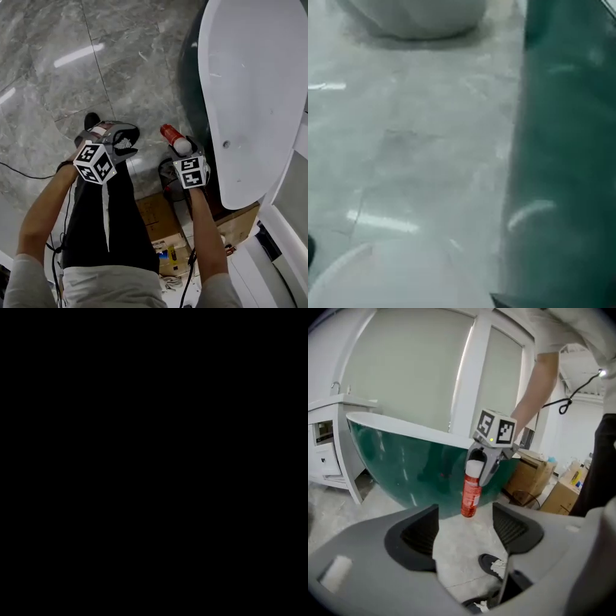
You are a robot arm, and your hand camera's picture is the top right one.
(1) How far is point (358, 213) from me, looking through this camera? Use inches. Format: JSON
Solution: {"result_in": 23.0}
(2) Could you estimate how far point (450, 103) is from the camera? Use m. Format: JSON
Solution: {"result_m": 0.875}
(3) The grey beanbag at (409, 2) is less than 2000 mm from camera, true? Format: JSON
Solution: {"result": true}
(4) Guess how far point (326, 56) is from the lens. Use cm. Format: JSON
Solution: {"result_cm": 106.6}
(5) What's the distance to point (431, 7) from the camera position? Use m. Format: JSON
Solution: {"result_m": 0.946}
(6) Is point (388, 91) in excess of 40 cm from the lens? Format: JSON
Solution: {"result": true}
